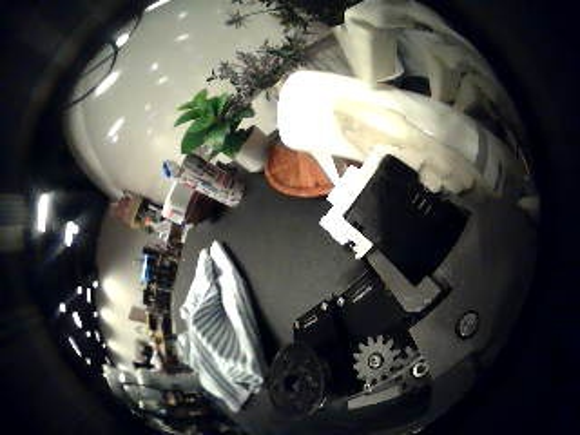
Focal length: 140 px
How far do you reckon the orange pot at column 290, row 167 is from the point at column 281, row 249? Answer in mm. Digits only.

127

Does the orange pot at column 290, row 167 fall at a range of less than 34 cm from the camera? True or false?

true

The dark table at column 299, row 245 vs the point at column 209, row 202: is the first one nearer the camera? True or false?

true

